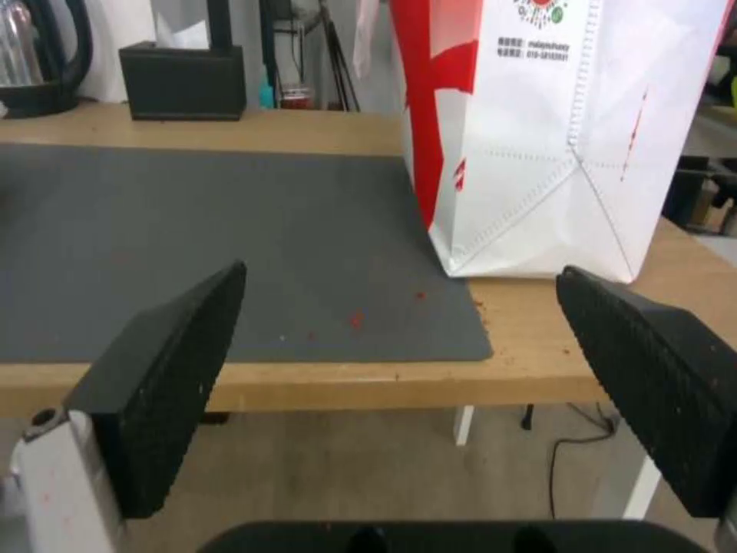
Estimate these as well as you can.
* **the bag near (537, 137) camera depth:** 0.307 m
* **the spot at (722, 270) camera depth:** 0.402 m
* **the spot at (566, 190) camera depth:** 0.321 m
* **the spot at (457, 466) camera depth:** 1.215 m
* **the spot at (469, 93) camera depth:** 0.301 m
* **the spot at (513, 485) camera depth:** 1.190 m
